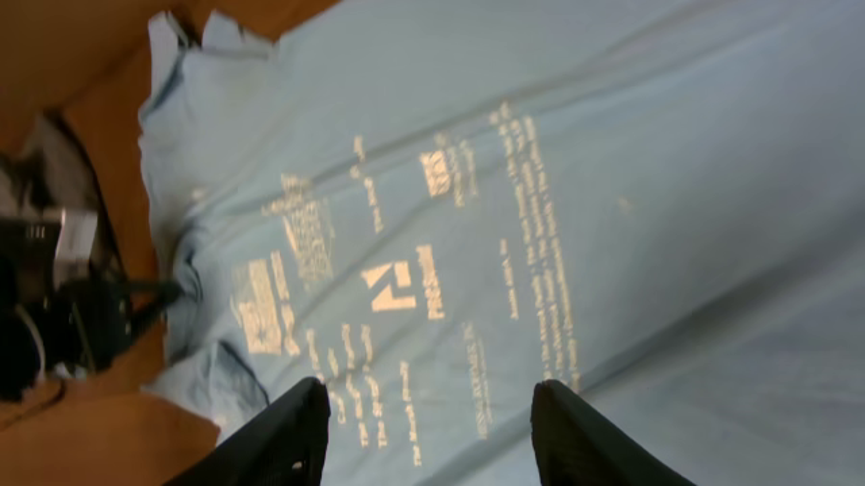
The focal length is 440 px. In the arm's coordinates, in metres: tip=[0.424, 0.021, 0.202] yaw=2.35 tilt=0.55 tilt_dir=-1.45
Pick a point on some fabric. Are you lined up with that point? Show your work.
Fabric: pixel (496, 196)
Spot straight below the gripper: (572, 265)
Offset right in the image ≈ -0.053 m
Offset up in the image ≈ 0.045 m
Image right, in the arm's axes = (cos(yaw), sin(yaw)) = (cos(2.35), sin(2.35)) = (-0.703, 0.711)
Image up, in the arm's axes = (-sin(yaw), cos(yaw)) = (-0.711, -0.703)
Move = offset right × image right + offset up × image up = -0.053 × (-0.703, 0.711) + 0.045 × (-0.711, -0.703) = (0.005, -0.069) m
New position = tip + move = (0.424, 0.021) + (0.005, -0.069) = (0.429, -0.048) m
Length of the move = √(0.005² + (-0.069)²) = 0.069 m
Lined up (within 0.02 m)? 0.069 ≥ 0.02, so no
